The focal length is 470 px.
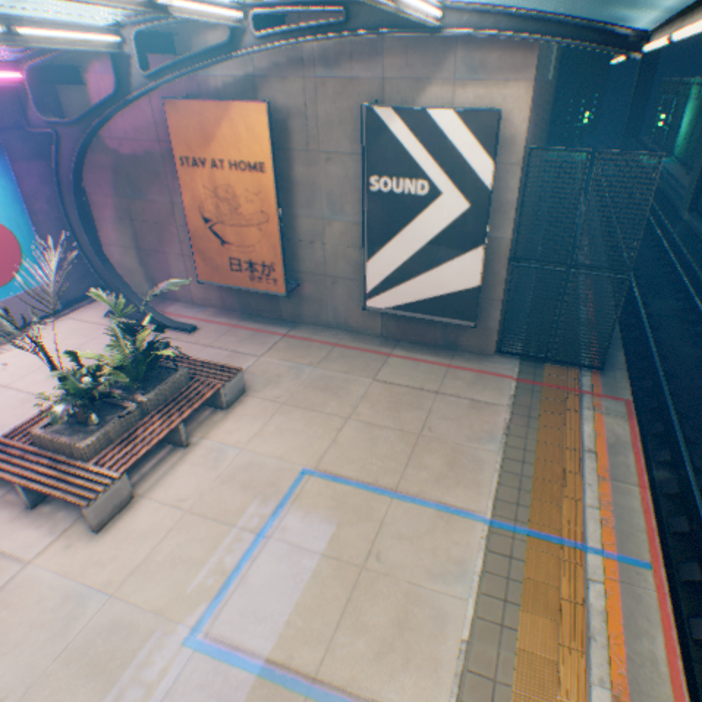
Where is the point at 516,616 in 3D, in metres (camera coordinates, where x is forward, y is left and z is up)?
(5.99, -2.17, -3.45)

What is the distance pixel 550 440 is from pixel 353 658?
530 cm

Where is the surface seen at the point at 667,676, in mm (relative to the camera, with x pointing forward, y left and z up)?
(5279, -3736, -3824)

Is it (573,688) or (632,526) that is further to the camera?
(632,526)

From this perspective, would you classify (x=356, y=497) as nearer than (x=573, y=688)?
No

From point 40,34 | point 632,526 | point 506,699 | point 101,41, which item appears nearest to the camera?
point 506,699

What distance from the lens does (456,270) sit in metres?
9.90

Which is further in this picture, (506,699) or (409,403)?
(409,403)

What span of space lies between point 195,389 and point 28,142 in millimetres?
8262

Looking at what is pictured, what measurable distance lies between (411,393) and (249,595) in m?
5.21

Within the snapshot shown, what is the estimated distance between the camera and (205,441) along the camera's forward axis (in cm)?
915

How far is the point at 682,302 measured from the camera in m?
16.8

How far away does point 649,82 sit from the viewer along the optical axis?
5022 centimetres

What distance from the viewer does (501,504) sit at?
754 cm

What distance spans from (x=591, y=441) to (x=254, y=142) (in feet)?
30.7

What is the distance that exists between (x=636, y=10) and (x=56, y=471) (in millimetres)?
66959

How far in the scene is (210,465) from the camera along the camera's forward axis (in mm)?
8602

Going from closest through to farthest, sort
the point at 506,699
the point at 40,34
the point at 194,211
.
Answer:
the point at 506,699 → the point at 40,34 → the point at 194,211

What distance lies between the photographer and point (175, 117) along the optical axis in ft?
35.5

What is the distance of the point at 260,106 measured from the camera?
32.5 ft

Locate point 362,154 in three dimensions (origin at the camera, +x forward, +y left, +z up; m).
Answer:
(9.55, -0.28, 4.03)

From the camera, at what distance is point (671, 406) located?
429 inches

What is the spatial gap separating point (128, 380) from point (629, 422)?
9.53m
